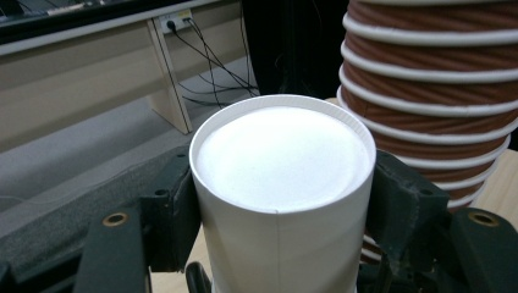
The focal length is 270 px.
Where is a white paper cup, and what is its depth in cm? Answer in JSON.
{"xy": [282, 153], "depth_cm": 8.6}
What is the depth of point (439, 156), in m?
0.122
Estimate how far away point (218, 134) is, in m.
0.094
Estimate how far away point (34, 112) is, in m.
1.124
